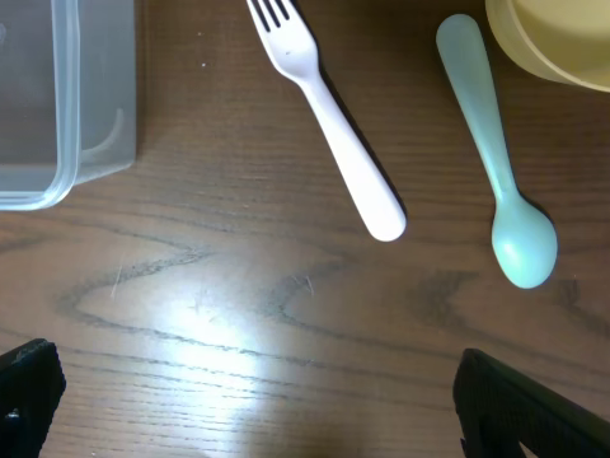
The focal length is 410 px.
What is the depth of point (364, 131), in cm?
23.7
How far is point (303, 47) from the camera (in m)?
0.228
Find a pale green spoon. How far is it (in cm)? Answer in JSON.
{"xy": [525, 237], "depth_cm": 23.1}
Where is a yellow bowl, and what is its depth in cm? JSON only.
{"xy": [583, 43], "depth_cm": 21.4}
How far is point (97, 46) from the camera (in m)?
0.227
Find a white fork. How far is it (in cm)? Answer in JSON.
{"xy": [285, 33], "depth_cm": 22.7}
